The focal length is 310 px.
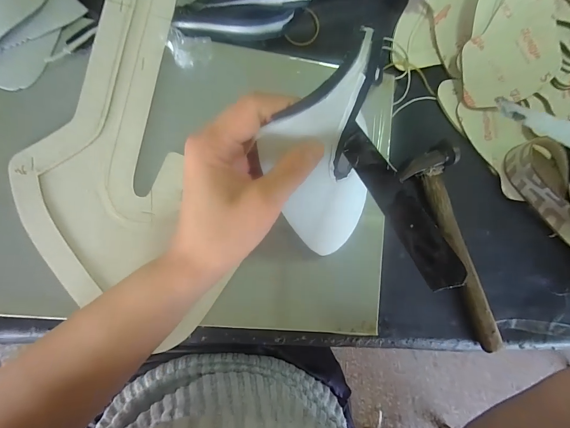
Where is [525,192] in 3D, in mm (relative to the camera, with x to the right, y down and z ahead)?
(290, -26, 372)

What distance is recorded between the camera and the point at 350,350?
1074 mm

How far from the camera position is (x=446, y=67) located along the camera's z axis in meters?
0.377

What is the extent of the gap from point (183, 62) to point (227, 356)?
33.7 cm

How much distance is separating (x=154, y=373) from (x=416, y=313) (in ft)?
1.052

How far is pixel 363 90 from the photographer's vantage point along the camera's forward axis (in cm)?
18.4

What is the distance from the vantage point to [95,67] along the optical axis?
298 mm

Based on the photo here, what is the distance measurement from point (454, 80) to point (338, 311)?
1.012 ft

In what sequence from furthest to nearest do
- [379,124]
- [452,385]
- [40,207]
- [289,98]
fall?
[452,385], [379,124], [40,207], [289,98]

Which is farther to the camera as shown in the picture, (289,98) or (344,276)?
(344,276)

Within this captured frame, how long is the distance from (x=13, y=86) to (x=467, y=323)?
1.751ft

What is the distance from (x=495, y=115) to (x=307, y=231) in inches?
11.54

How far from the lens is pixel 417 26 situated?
37.5 cm

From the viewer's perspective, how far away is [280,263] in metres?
0.318

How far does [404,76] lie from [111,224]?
0.360 meters

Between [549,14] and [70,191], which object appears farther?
[549,14]

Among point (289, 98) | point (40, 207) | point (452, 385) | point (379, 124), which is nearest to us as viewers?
point (289, 98)

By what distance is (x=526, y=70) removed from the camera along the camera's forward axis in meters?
0.363

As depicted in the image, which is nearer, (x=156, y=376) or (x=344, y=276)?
(x=344, y=276)

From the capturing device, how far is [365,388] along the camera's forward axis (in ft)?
3.542

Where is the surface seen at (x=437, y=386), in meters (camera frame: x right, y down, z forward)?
(0.554, 0.627, 1.123)

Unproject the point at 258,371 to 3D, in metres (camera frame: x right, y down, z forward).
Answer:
(-0.031, 0.185, 0.364)

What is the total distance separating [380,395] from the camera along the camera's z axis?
109.0cm
